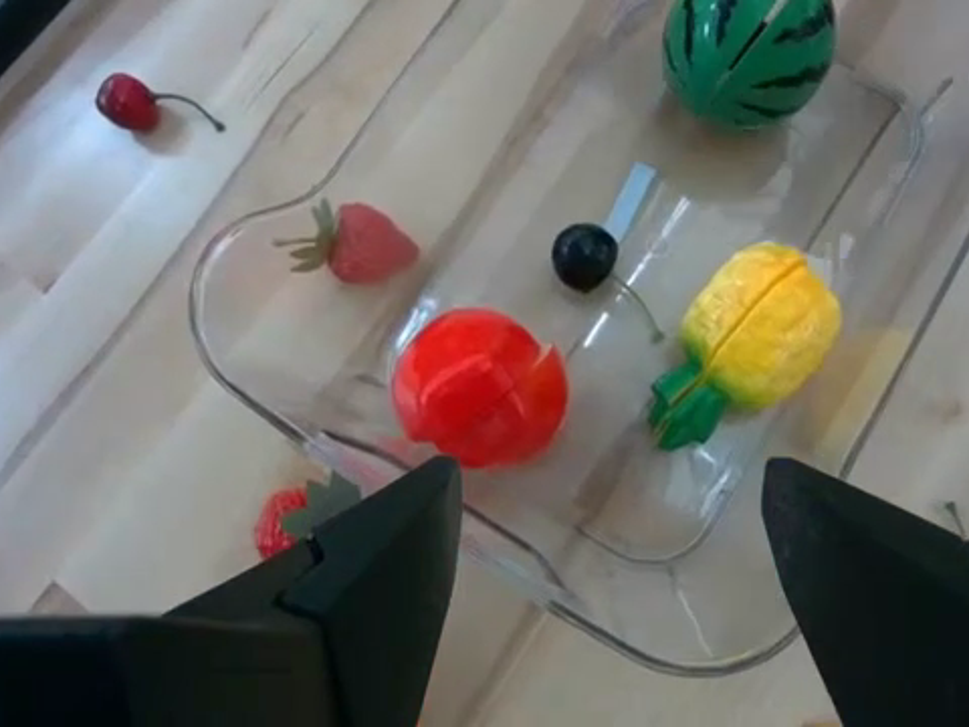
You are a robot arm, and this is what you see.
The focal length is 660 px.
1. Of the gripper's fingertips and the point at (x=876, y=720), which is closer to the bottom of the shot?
The point at (x=876, y=720).
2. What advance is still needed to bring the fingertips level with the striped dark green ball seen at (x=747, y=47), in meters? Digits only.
0.156
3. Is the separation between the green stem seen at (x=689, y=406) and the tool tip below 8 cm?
No.
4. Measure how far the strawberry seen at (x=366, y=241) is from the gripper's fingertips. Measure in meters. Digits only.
0.180
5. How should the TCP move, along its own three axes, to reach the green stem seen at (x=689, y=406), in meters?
right 0.036, down 0.034, forward 0.112
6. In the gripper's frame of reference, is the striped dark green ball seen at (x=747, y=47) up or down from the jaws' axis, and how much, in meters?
up 0.084
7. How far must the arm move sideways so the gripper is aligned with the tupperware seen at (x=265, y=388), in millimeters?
left 130
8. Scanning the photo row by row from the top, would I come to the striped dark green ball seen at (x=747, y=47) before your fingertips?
Yes.
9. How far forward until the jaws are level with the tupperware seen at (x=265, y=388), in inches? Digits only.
6.0
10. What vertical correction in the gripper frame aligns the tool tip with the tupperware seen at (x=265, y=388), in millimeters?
down 44
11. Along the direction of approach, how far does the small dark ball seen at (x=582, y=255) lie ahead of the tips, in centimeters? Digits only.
15.3
